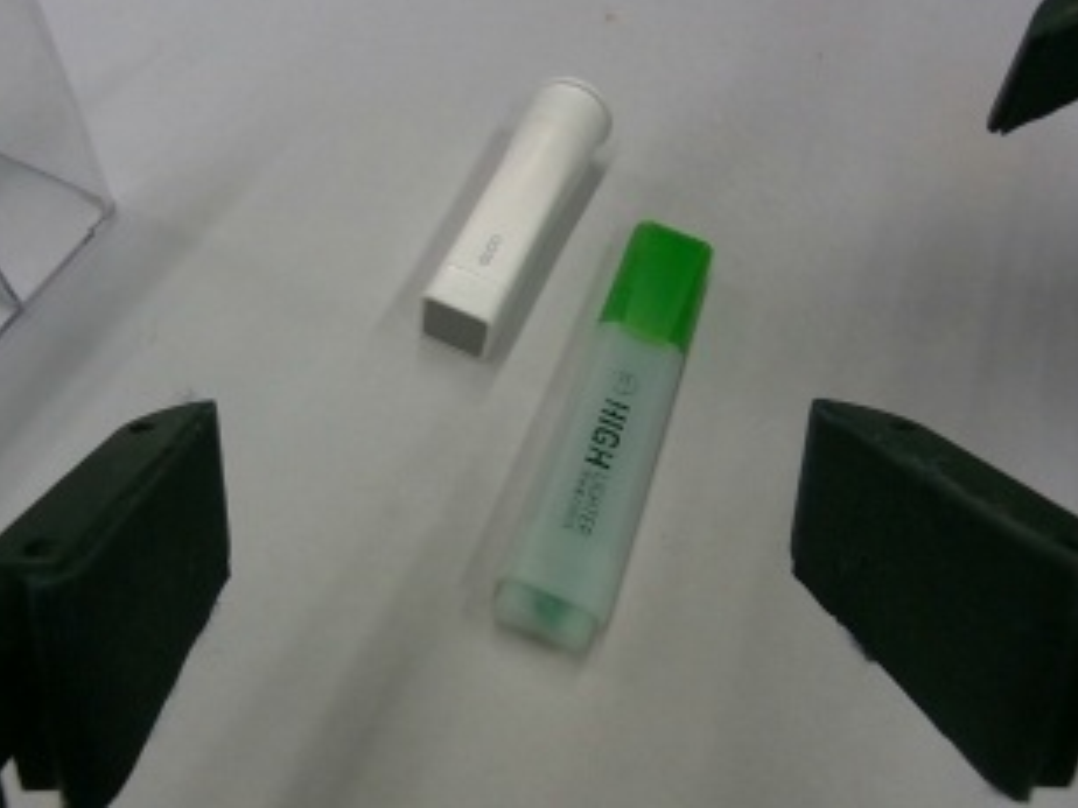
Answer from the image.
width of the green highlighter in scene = 2.3 cm
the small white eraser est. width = 2.0 cm
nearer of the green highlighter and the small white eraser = The green highlighter
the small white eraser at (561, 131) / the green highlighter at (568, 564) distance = 12.3 cm
